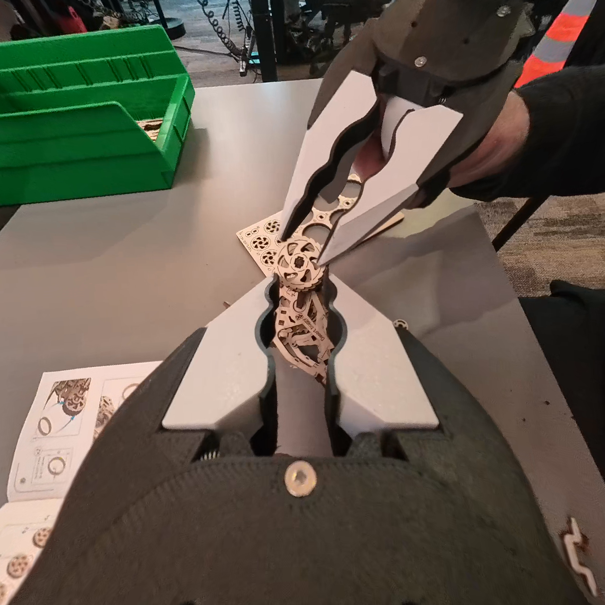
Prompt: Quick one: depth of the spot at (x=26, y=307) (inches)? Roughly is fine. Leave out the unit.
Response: 10

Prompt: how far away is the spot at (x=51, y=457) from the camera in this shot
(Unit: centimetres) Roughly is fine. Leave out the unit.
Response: 18

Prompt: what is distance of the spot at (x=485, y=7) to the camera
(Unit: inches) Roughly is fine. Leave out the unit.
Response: 5

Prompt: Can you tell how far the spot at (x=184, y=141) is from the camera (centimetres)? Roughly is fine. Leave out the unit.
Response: 38

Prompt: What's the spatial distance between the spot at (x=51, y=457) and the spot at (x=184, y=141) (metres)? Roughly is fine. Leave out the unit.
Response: 0.41

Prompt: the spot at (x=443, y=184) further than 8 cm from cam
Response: yep

